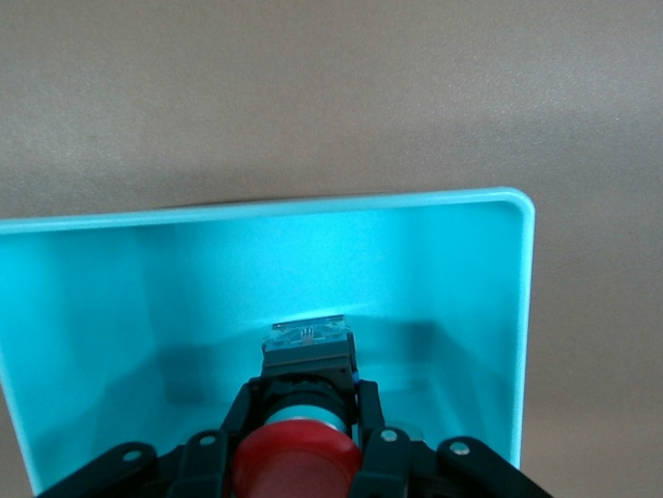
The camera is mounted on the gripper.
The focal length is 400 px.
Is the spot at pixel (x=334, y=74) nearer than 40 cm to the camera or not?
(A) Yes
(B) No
(A) Yes
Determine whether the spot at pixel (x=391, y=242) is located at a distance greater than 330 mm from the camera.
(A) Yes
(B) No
(B) No
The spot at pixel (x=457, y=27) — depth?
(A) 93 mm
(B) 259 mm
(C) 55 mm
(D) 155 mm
(D) 155 mm
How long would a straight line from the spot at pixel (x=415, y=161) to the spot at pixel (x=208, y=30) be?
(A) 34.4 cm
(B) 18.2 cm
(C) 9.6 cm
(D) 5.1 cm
(C) 9.6 cm
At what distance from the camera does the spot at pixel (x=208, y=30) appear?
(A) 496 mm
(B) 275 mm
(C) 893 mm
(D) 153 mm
(D) 153 mm
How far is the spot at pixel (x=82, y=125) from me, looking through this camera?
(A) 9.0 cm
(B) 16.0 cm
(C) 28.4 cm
(B) 16.0 cm
